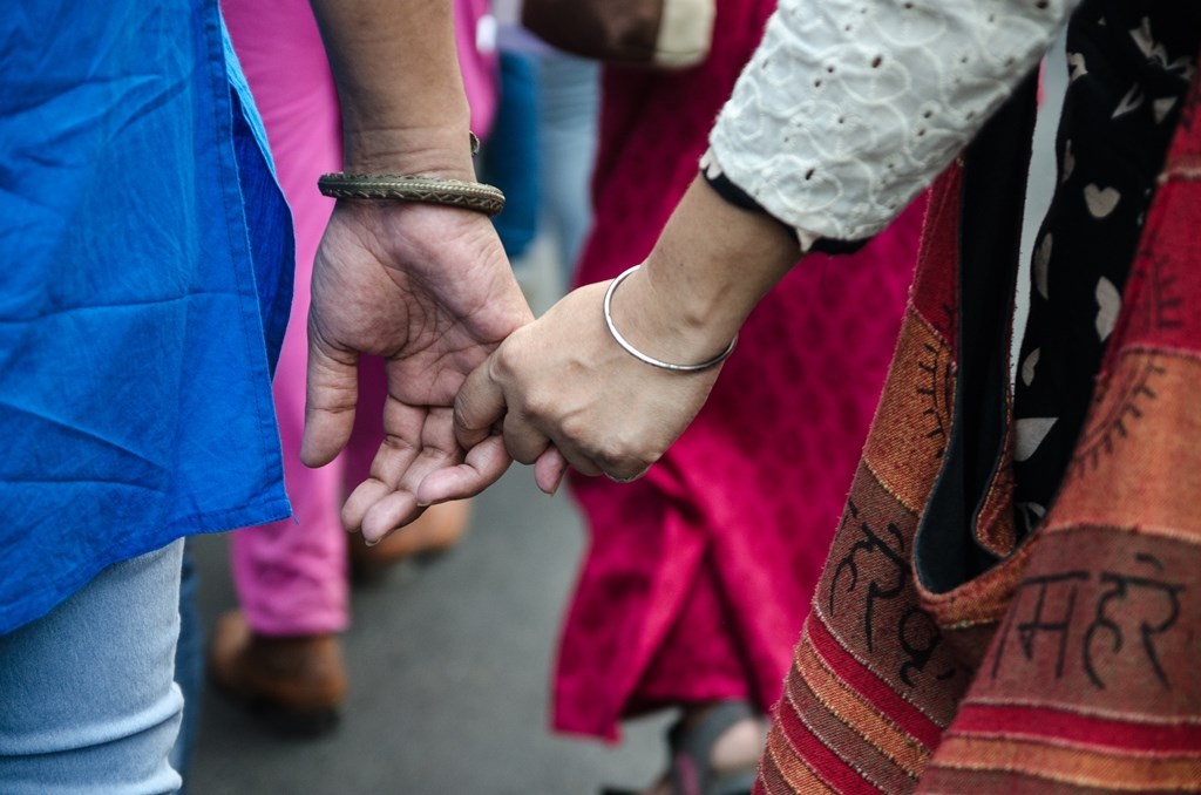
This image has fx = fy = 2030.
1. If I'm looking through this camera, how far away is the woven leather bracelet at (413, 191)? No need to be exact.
The estimated depth of the woven leather bracelet at (413, 191) from the camera is 36 inches.
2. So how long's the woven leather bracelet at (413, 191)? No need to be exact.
The estimated length of the woven leather bracelet at (413, 191) is 3 inches.
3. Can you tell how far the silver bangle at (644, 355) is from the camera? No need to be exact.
In this image, the depth of the silver bangle at (644, 355) is roughly 33 inches.
